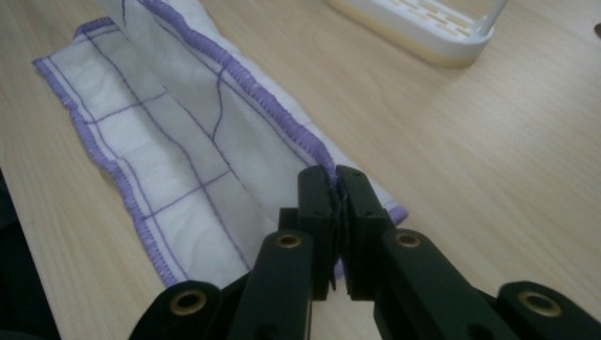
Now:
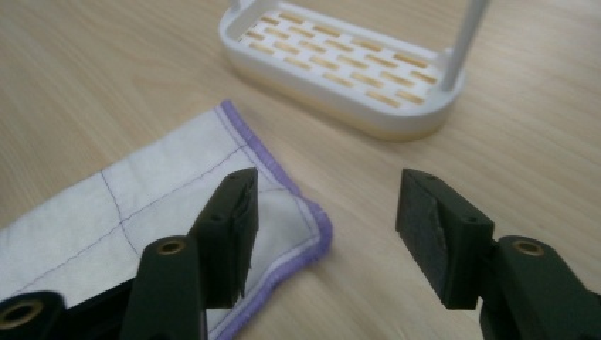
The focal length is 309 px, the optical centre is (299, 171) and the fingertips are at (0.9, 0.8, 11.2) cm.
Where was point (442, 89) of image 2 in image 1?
[479, 34]
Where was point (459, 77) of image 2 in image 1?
[491, 30]
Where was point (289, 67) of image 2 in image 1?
out of view
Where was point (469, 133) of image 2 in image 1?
[488, 73]
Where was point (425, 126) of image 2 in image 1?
[465, 55]
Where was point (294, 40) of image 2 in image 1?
out of view
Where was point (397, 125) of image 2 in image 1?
[447, 49]
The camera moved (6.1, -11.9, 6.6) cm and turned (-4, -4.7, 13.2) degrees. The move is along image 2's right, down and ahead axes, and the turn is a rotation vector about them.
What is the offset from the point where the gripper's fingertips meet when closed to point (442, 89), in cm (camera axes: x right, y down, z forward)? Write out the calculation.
In image 1: (479, 34)
Lens distortion: small
Without the rotation = (479, 34) rotated by (4, 4.7, -13.2) degrees = (480, -45)
Parallax in y = -45 − 89 = -134 px
Pixels from centre = -45 − 171 = -216 px
Depth = (focal length × move down − pixels from centre × move ahead) / parallax = (309 × (-11.9) − (-216) × 6.6) / (-134) = (-3677.1 − (-1425.6)) / (-134) = -2251.5 / (-134) = 16.8 cm
Right of the camera = (x − centre x) × depth / focal length = (442 − 299) × 16.8 / 309 = 7.8 cm
Down from the camera = (y − centre y) × depth / focal length = (89 − 171) × 16.8 / 309 = -4.5 cm
Offset = (right, down, depth) − fingertips = (7.8, -4.5, 16.8) − (0.9, 0.8, 11.2) = (6.9, -5.3, 5.6) cm
Is that point where the fingertips would close? no
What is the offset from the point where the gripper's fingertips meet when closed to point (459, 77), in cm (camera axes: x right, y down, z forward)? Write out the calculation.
In image 1: (491, 30)
Lens distortion: small
Without the rotation = (491, 30) rotated by (4, 4.7, -13.2) degrees = (492, -53)
Parallax in y = -53 − 77 = -130 px
Pixels from centre = -53 − 171 = -224 px
Depth = (focal length × move down − pixels from centre × move ahead) / parallax = (309 × (-11.9) − (-224) × 6.6) / (-130) = (-3677.1 − (-1478.4)) / (-130) = -2198.7 / (-130) = 16.9 cm
Right of the camera ≈ 8.9 cm
Down from the camera ≈ -5.2 cm
Offset = (right, down, depth) − fingertips = (8.9, -5.2, 16.9) − (0.9, 0.8, 11.2) = (8.0, -6.0, 5.7) cm
Is that point where the fingertips would close? no
